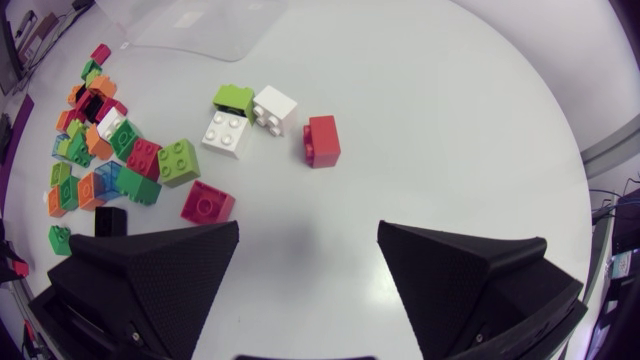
### What's the distance from my viewpoint to the point at (378, 71), in millimeters? Roughly is fine.
around 225 mm

### Out of the point at (254, 275) and the point at (495, 88), which one is the farther away?
the point at (495, 88)

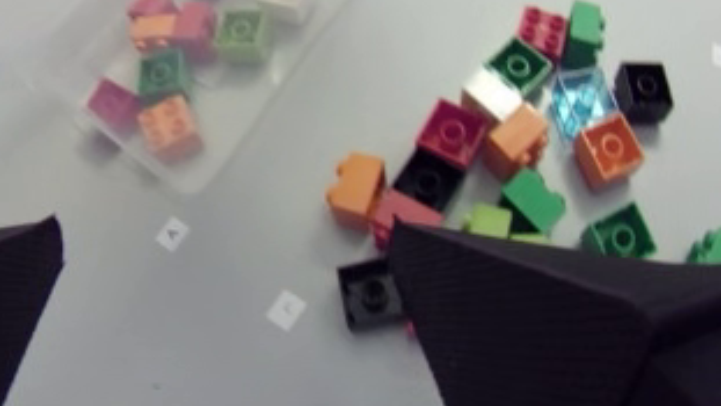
### What's the distance from my viewpoint to the point at (205, 307), in millimeters? Roughly is fine.
around 282 mm

### Out of the point at (175, 198) and the point at (374, 298), which one is the farther away?
the point at (175, 198)

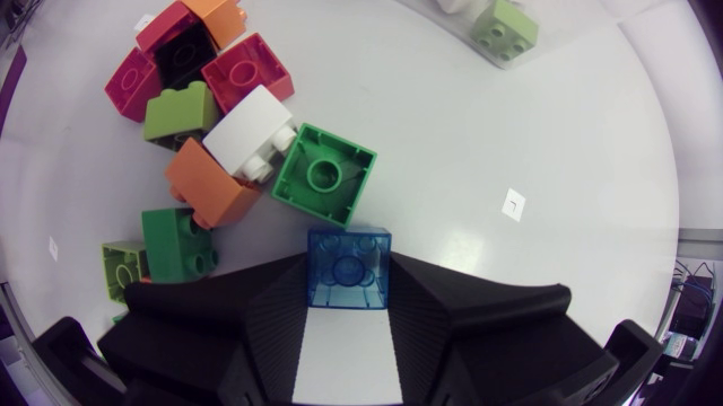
### What's the distance from my viewpoint to the point at (550, 94), in millimeters? Roughly is fine.
around 137 mm

### Out of the point at (542, 347) and the point at (417, 80), which one is the farther away?
the point at (417, 80)

